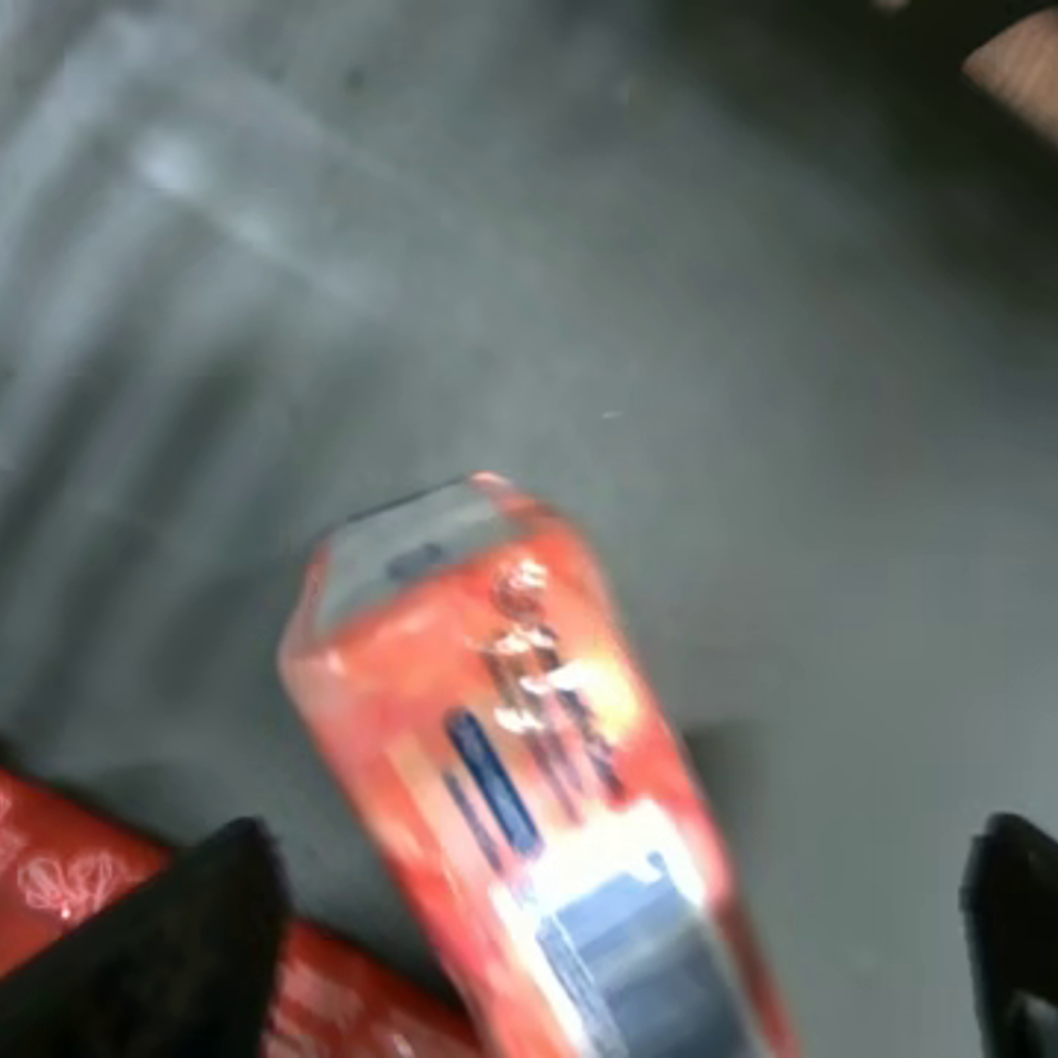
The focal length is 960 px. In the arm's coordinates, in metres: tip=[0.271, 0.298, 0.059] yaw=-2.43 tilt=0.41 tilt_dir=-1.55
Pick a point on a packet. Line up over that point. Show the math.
Packet: pixel (474, 703)
Where the gripper would land: (621, 869)
Offset right in the picture ~ -0.016 m
Offset up in the picture ~ 0.022 m
Picture right, in the arm's axes = (cos(yaw), sin(yaw)) = (cos(-2.43), sin(-2.43)) = (-0.757, -0.653)
Picture up, in the arm's axes = (-sin(yaw), cos(yaw)) = (0.653, -0.757)
Move = offset right * picture right + offset up * picture up = -0.016 * (-0.757, -0.653) + 0.022 * (0.653, -0.757) = (0.026, -0.006) m
New position = tip + move = (0.271, 0.298) + (0.026, -0.006) = (0.297, 0.292) m
Length of the move = sqrt(0.026**2 + (-0.006)**2) = 0.027 m
Lined up before moving (within 0.02 m)? 0.027 >= 0.02, so no
